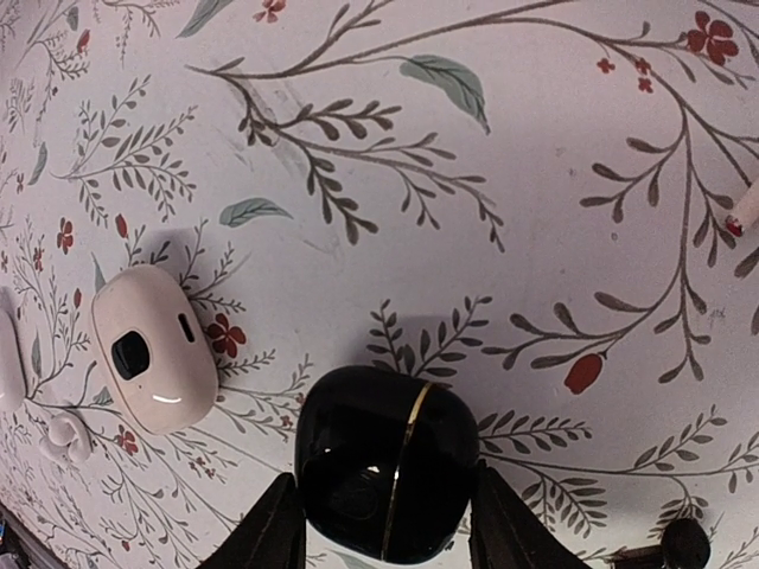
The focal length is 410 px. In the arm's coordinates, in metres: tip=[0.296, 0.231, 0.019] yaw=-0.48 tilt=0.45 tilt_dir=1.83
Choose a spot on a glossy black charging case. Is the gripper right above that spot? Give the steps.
Glossy black charging case: at (386, 453)
Spot straight below the gripper: (386, 488)
Error right in the picture ≈ 0.004 m
Error up in the picture ≈ 0.017 m
Picture right, in the arm's axes = (cos(yaw), sin(yaw)) = (cos(-0.48), sin(-0.48)) = (0.887, -0.462)
Picture up, in the arm's axes = (-sin(yaw), cos(yaw)) = (0.462, 0.887)
Move = error right × picture right + error up × picture up = 0.004 × (0.887, -0.462) + 0.017 × (0.462, 0.887) = (0.011, 0.013) m
Target = tip + move = (0.296, 0.231) + (0.011, 0.013) = (0.307, 0.244) m
Length of the move = √(0.011² + 0.013²) = 0.017 m
Lined up (within 0.02 m)? 0.017 < 0.02, so yes
